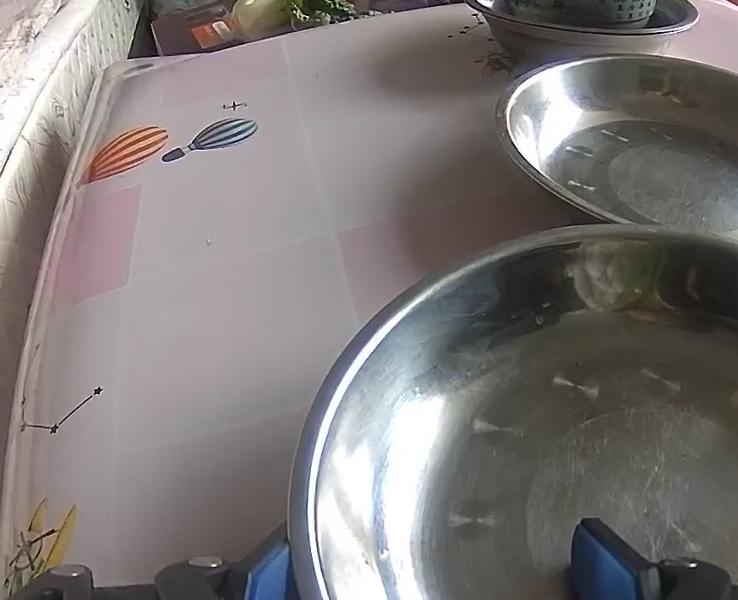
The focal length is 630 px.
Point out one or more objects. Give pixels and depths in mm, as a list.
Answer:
- pink table (269,214): 321 mm
- steel plate (607,417): 172 mm

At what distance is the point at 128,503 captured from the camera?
20.8 centimetres

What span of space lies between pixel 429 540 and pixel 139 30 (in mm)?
1548

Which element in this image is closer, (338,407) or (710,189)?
(338,407)

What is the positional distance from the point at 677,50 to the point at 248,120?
32.7cm

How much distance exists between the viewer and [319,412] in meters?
0.15

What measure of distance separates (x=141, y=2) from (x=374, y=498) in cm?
165.8

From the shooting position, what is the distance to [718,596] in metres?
0.08

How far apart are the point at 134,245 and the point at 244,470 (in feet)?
0.53

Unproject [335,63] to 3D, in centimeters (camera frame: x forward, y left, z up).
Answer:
(45.8, 2.9, 18.0)

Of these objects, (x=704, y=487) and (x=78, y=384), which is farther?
(x=78, y=384)

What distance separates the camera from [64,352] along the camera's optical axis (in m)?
0.27

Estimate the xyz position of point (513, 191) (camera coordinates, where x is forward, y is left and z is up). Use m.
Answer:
(0.307, -0.071, 0.055)

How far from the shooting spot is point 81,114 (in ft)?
2.53

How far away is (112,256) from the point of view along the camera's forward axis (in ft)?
1.04

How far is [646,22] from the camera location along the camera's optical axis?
391mm

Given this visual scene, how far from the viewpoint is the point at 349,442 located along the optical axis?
6.11 inches

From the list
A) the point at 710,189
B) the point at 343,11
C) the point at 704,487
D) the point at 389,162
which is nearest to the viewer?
the point at 704,487
